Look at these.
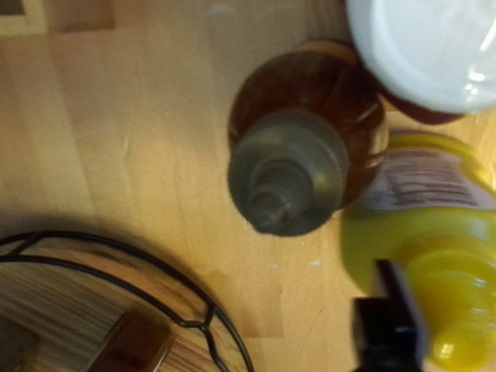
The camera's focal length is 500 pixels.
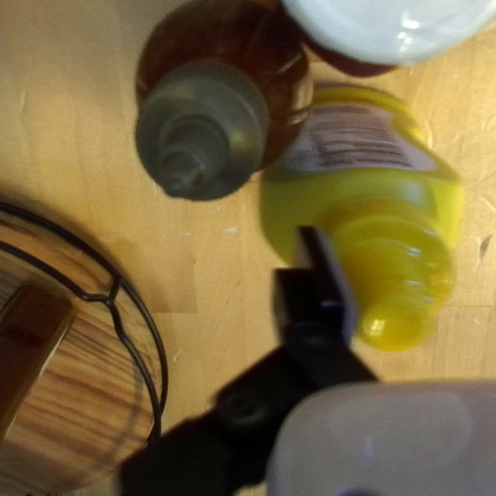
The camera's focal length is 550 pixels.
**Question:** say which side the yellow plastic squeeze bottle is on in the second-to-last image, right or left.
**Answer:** right

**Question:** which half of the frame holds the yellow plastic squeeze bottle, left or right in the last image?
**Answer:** right

